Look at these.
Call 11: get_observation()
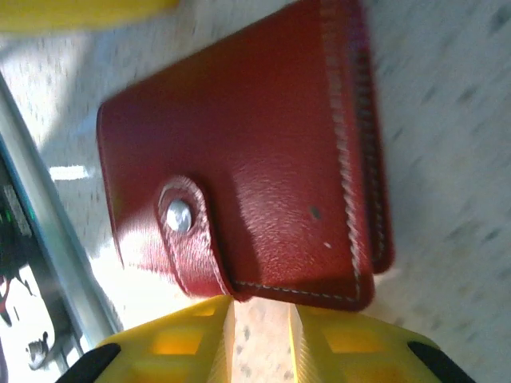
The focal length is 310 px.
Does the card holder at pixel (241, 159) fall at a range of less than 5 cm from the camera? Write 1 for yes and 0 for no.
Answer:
0
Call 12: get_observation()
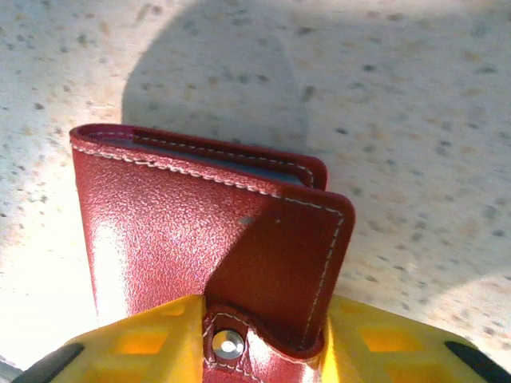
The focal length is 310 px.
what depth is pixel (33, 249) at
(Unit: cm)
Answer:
12.8 cm
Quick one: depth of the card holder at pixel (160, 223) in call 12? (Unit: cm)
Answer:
8.3 cm
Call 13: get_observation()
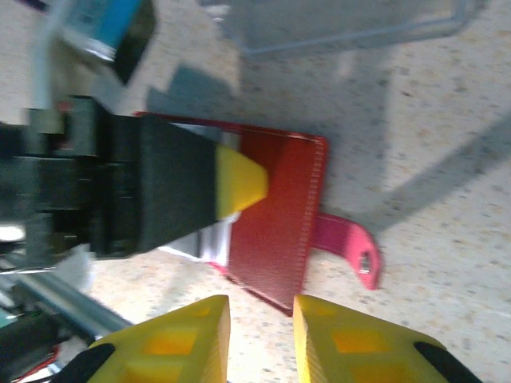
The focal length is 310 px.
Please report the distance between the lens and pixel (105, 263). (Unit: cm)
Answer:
31.5 cm
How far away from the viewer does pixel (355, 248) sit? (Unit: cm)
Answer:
16.8 cm
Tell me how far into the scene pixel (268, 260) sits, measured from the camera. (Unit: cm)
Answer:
19.4 cm
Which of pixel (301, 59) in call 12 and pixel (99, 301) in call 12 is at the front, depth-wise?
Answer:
pixel (301, 59) in call 12
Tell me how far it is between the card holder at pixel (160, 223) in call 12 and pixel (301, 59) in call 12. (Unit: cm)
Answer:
5.5 cm
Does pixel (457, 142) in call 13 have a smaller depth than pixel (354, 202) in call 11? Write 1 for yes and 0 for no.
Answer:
0
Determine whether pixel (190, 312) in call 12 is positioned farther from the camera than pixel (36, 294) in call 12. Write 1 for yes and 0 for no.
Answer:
0
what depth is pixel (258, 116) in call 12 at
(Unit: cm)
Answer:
8.4 cm
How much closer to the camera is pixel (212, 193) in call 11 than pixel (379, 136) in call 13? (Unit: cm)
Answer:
6.5 cm
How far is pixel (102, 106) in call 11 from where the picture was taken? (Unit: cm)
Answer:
12.6 cm
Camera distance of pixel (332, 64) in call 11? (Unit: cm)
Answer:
6.6 cm
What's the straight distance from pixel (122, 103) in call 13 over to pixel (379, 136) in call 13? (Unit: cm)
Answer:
20.0 cm
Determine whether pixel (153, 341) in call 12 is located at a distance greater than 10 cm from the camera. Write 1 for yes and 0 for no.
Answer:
0
